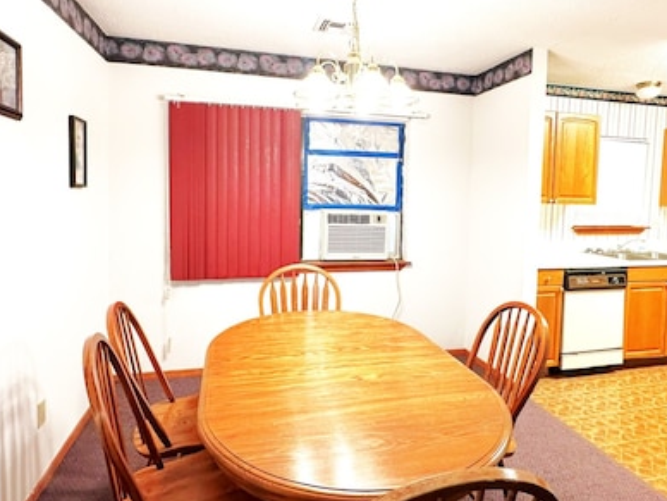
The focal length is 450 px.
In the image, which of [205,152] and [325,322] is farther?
[205,152]

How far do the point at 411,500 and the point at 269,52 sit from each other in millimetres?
3077

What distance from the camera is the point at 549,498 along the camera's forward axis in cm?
78

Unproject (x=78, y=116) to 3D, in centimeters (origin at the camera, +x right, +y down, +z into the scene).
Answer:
(-138, -74, 249)

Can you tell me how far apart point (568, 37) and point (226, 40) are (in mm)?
2162

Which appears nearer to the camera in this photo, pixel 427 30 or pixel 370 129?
pixel 427 30

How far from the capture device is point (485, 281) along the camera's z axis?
3481 millimetres

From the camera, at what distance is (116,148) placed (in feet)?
10.1

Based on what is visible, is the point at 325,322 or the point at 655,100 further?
the point at 655,100

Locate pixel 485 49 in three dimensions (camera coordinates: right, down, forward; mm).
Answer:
(1026, -1353, 2878)

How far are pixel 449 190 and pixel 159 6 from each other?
2.42 metres

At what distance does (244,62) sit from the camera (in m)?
3.16

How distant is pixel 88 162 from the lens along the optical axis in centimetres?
269

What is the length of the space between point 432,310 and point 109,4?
303 cm

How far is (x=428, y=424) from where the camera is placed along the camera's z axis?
1.30 m

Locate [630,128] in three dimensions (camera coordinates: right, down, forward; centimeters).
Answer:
(276, -114, 397)

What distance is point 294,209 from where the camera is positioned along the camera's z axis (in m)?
3.35

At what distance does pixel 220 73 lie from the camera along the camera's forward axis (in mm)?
3135

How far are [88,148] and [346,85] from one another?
66.0 inches

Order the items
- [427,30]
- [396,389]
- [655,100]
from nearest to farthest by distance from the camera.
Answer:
[396,389] → [427,30] → [655,100]

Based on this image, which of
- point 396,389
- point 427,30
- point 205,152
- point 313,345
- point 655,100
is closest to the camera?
point 396,389

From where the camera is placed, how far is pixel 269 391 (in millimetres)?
1500

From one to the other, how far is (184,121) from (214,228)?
757mm
